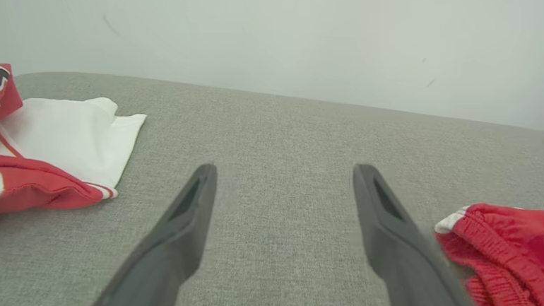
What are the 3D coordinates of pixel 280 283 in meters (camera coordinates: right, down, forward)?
(0.005, 0.076, 0.206)

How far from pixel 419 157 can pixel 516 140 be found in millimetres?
181

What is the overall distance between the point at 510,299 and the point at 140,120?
0.310m

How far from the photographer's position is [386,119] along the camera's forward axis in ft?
1.344

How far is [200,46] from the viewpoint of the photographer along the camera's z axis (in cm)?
57.1

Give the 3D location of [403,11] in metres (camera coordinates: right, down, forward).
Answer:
(0.211, -0.229, 0.541)

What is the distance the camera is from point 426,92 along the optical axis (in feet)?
2.020

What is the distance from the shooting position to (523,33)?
1.834ft

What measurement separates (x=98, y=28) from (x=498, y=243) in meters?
0.605

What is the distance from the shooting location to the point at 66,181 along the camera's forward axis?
0.703 feet

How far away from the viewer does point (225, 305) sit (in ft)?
0.631

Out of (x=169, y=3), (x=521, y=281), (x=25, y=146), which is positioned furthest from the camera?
(x=169, y=3)

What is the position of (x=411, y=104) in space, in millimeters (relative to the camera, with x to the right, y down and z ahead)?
(256, -90, 629)

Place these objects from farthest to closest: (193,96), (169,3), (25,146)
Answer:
(169,3)
(193,96)
(25,146)

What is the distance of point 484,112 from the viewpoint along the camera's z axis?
25.10 inches

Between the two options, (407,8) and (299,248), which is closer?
(299,248)

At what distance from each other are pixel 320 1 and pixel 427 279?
538mm

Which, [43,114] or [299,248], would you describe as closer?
[299,248]

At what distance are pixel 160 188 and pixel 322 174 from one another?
0.130m

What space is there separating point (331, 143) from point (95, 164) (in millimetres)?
205

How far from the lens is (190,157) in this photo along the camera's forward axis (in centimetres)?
29.1

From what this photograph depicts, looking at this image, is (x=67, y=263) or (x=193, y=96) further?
(x=193, y=96)

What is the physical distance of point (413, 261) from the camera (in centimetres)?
7.1
